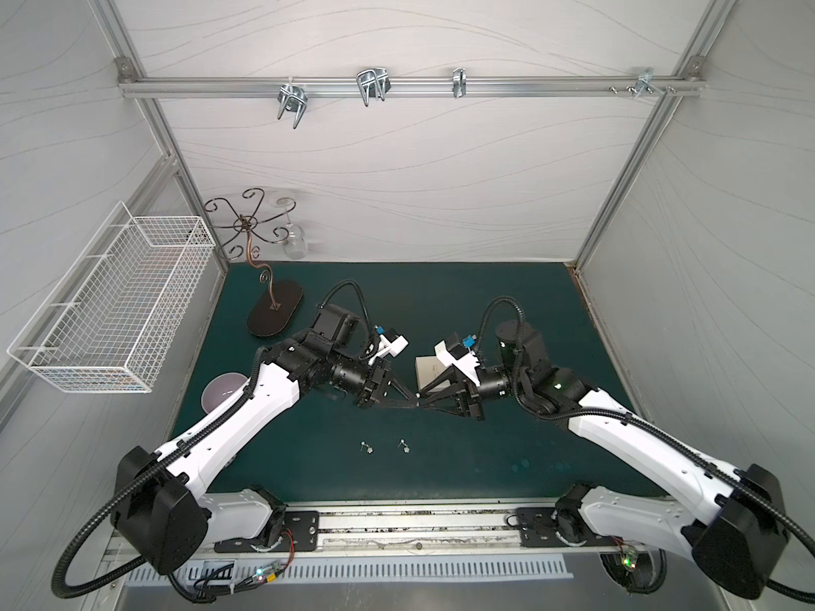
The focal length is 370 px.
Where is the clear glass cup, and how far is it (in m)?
(294, 242), 1.041 m
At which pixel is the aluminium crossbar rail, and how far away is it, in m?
(128, 86), 0.783 m
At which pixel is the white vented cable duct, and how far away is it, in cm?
(196, 571), 70.9 cm
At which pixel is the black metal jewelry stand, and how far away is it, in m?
(266, 321), 1.073 m
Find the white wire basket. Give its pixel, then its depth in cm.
(108, 326), 69.2 cm
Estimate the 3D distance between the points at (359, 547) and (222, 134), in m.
0.99
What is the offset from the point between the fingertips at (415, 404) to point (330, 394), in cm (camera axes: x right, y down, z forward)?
-14.2, -2.8, -4.0
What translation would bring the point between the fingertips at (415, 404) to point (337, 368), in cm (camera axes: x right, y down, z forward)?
-13.1, -6.8, -3.0
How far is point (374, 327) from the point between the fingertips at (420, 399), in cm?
15.6
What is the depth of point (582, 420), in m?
0.52
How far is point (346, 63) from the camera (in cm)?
80.8
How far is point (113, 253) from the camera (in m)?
0.72
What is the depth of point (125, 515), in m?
0.42
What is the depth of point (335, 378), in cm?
62.3
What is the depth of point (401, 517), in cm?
77.5
